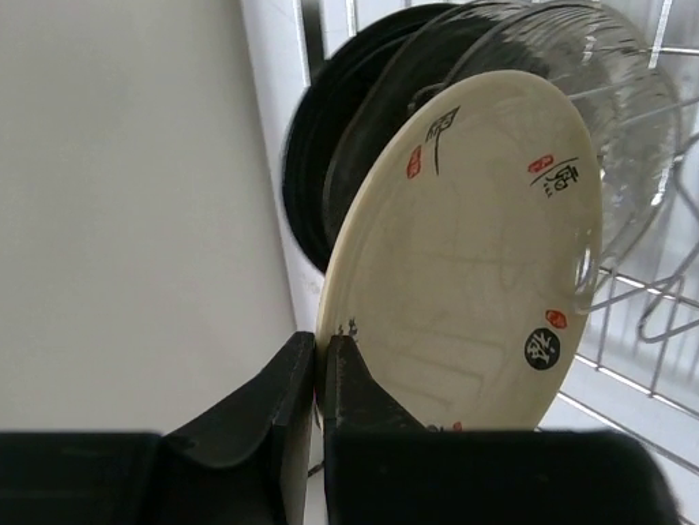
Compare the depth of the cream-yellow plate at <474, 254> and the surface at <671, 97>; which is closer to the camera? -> That's the cream-yellow plate at <474, 254>.
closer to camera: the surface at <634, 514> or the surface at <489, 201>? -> The surface at <634, 514> is the nearer one.
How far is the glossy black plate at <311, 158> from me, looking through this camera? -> Roughly 9.7 inches.
